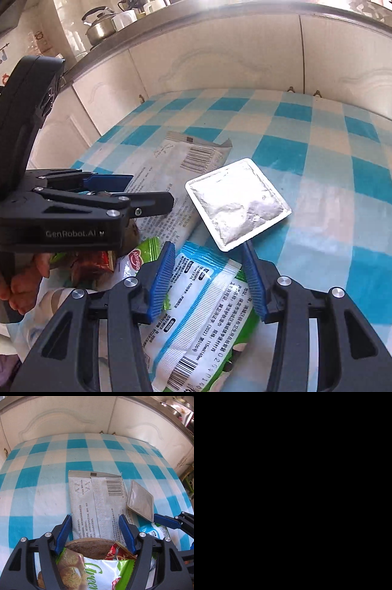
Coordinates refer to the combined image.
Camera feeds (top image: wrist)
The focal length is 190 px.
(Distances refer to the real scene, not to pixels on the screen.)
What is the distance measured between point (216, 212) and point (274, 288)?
73 millimetres

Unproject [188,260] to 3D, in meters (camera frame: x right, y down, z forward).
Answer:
(-0.006, 0.045, 0.124)

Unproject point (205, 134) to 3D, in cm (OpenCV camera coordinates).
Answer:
(1.2, -8.3, 23.9)

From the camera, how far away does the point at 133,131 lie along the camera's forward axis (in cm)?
31.2

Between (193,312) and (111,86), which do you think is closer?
(193,312)

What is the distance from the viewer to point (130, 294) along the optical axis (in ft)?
0.23

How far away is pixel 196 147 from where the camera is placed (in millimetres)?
182

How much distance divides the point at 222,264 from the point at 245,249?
0.02m

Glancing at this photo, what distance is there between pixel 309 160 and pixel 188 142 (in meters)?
0.13

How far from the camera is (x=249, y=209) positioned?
133mm

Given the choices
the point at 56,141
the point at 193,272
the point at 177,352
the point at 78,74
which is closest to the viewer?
the point at 177,352

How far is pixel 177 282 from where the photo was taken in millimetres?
115

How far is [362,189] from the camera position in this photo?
0.404 feet

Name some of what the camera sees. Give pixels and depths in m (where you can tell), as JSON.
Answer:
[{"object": "kettle", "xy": [101, 27]}, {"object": "green-and-blue wipes pack", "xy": [203, 308], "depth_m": 0.101}, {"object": "square foil sachet", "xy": [239, 202], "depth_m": 0.137}]

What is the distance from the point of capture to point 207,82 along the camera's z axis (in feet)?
1.18

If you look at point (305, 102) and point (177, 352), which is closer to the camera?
point (177, 352)

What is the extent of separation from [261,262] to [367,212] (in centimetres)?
11.5

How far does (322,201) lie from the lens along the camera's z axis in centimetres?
13.1
